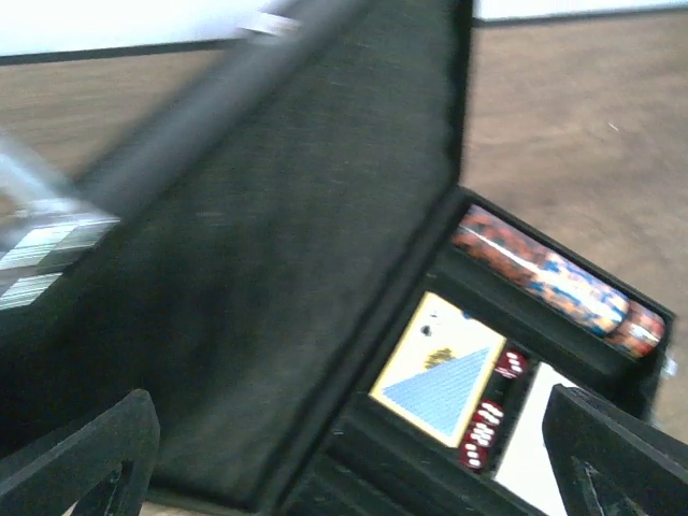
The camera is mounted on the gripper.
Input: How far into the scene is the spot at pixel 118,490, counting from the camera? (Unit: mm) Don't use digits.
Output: Eighty-one millimetres.
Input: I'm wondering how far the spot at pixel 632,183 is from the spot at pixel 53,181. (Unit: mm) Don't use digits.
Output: Five hundred twelve millimetres.
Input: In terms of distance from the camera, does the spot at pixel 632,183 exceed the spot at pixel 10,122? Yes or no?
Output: Yes.
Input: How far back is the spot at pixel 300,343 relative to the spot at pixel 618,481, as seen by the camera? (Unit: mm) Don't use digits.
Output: One hundred sixty-seven millimetres.
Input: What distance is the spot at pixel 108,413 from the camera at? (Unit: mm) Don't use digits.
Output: Seventy-nine millimetres.
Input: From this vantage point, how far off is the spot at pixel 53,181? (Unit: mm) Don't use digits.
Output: Ninety-four millimetres.
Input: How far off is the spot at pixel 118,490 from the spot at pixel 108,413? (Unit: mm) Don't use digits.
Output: Sixteen millimetres.
